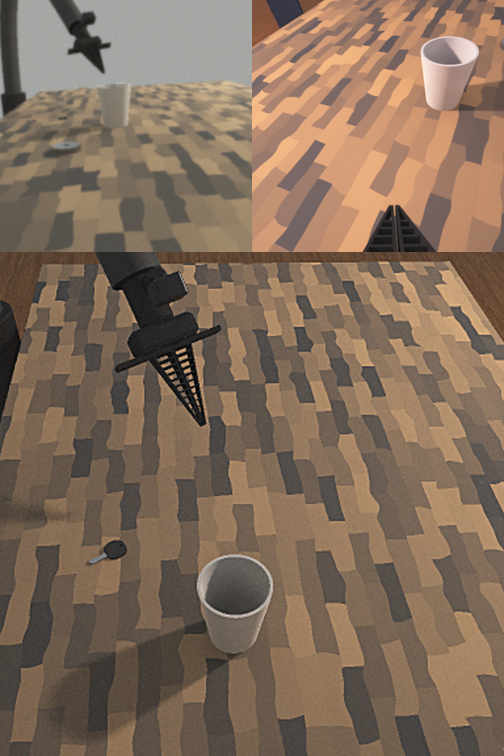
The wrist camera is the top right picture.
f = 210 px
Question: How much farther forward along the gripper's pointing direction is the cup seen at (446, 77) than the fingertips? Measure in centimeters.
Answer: 13.6 cm.

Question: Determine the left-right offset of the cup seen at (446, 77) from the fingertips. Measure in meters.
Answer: Right: 0.070 m.

